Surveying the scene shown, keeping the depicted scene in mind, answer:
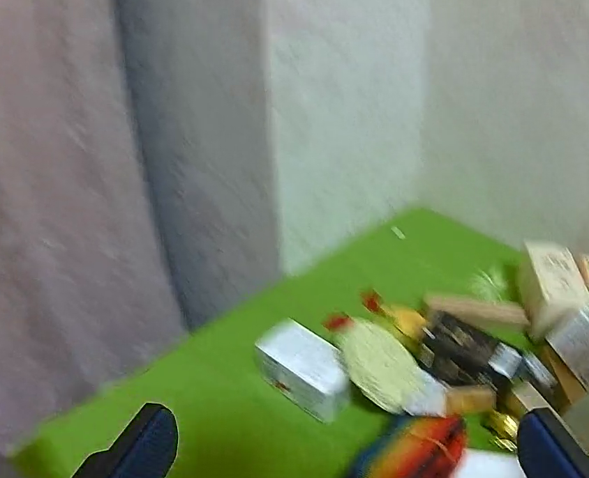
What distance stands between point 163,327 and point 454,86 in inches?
20.39

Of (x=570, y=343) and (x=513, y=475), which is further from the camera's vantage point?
(x=570, y=343)

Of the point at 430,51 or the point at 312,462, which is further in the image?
the point at 430,51

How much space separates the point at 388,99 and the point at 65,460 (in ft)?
1.598

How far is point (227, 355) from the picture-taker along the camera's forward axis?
37.8cm

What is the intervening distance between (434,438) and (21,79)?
0.514 meters

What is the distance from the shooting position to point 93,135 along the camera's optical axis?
0.441m

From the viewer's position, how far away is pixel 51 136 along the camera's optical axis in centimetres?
42.3

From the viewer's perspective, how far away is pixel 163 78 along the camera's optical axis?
0.487 m

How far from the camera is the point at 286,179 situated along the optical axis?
0.413m

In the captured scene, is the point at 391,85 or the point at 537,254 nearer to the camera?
the point at 537,254

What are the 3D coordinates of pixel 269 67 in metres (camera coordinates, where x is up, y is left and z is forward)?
(0.147, 0.024, 0.347)

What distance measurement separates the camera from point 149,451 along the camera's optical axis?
0.292 feet

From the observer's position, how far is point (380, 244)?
1.675ft

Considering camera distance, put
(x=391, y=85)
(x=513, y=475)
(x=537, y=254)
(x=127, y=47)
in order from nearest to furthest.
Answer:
(x=513, y=475)
(x=537, y=254)
(x=391, y=85)
(x=127, y=47)

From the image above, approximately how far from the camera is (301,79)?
0.373 meters

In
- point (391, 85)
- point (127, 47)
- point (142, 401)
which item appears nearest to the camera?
point (142, 401)

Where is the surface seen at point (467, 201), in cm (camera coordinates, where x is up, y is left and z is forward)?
(5.2, -22.2, 52.5)

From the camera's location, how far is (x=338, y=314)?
0.412m

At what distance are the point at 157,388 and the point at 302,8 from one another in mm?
355

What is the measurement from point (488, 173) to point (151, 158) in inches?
18.62

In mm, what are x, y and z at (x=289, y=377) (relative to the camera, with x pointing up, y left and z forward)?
(-105, 5, 316)

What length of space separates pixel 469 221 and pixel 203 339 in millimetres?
367
